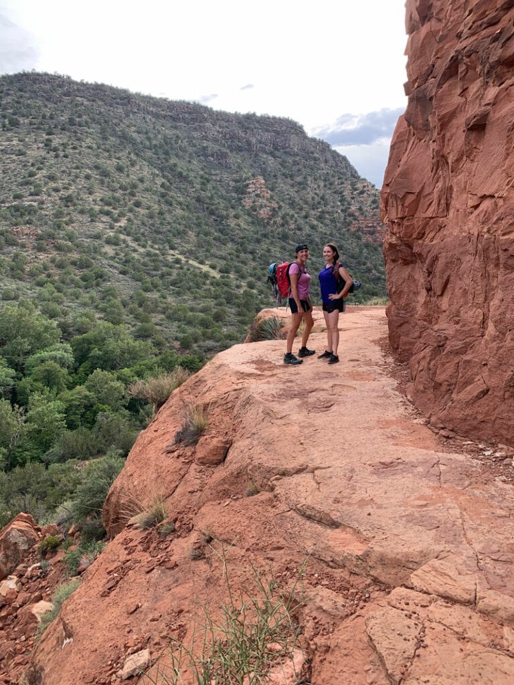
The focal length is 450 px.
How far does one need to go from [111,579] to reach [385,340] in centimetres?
543

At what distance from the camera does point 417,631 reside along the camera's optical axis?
2.29 metres

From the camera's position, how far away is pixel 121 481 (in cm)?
602

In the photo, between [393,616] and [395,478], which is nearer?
[393,616]

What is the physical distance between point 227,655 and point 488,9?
551cm

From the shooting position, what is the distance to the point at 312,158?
59125 millimetres

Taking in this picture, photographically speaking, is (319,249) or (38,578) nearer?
(38,578)

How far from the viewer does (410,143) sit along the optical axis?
620 cm

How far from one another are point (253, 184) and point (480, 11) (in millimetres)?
48110

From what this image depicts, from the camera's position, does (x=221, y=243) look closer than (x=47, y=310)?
No

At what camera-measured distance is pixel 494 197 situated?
398 centimetres

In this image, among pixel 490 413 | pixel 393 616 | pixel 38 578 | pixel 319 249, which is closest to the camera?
pixel 393 616

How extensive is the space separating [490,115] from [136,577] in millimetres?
5142

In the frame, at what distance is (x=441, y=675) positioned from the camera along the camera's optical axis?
6.69 ft

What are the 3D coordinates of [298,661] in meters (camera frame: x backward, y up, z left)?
(-2.45, -1.74, -0.22)

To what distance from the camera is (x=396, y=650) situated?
223 centimetres

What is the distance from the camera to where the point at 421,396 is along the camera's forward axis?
4.86 metres

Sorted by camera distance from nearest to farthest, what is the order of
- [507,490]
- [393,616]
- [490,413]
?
1. [393,616]
2. [507,490]
3. [490,413]

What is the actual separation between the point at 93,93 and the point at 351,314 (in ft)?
177

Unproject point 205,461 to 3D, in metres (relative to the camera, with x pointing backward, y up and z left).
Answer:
(-5.13, -1.35, 0.58)

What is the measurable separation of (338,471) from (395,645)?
5.38 feet

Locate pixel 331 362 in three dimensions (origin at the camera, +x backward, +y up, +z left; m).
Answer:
(-6.65, -0.30, -1.10)

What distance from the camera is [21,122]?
42.3 metres
